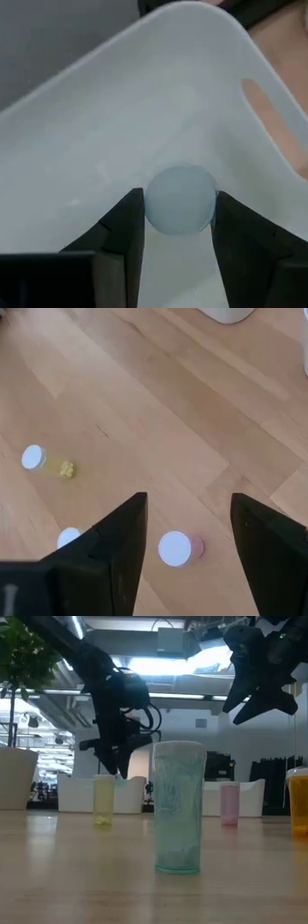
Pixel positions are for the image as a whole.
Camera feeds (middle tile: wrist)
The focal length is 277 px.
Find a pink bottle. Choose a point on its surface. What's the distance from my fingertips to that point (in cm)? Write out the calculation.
Where the fingertips would meet: pixel (187, 508), depth ≈ 10.9 cm
Pink bottle: pixel (175, 549), depth ≈ 21.0 cm
Forward = object depth − fingertip depth = 21.0 − 10.9 = 10.1 cm
Right of the fingertips ≈ 0.1 cm
Down from the fingertips ≈ 4.9 cm
Straight-line distance = √(forward² + right² + down²) = √(10.1² + 0.1² + 4.9²) = 11.2 cm
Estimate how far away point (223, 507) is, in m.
0.267
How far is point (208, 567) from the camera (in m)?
0.256
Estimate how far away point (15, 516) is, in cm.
34.8
